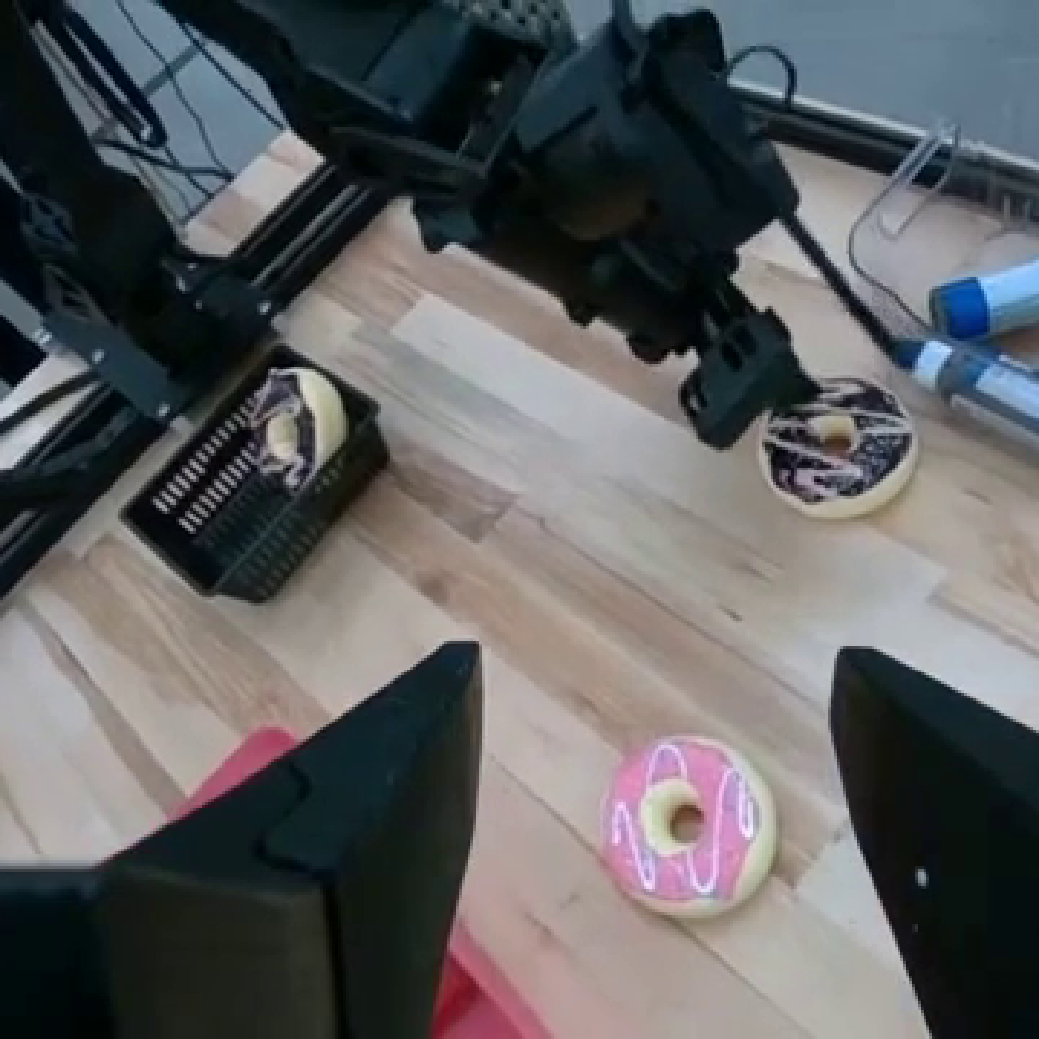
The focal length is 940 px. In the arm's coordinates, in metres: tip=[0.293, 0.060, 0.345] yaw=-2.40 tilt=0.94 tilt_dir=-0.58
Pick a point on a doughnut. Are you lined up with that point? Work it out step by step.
Doughnut: at (691, 878)
Where the gripper would land if lowered vertically: (869, 977)
Offset right in the picture ≈ -0.069 m
Offset up in the picture ≈ 0.039 m
Picture right, in the arm's axes = (cos(yaw), sin(yaw)) = (cos(-2.40), sin(-2.40)) = (-0.737, -0.675)
Picture up, in the arm's axes = (-sin(yaw), cos(yaw)) = (0.675, -0.737)
Move = offset right * picture right + offset up * picture up = -0.069 * (-0.737, -0.675) + 0.039 * (0.675, -0.737) = (0.077, 0.018) m
Goal = tip + move = (0.293, 0.060) + (0.077, 0.018) = (0.370, 0.078) m
Length of the move = sqrt(0.077^2 + 0.018^2) = 0.079 m
Lined up (within 0.02 m)? 0.079 >= 0.02, so no
